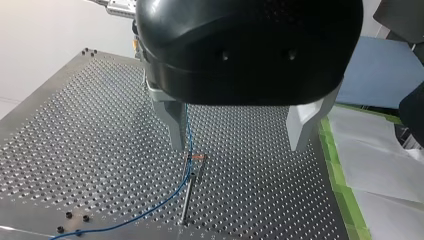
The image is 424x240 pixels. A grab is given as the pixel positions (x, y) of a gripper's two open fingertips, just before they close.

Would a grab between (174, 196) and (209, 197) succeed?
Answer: No

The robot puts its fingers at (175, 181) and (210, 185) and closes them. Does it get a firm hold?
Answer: Yes

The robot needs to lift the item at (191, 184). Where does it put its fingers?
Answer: [[174, 175], [207, 177]]

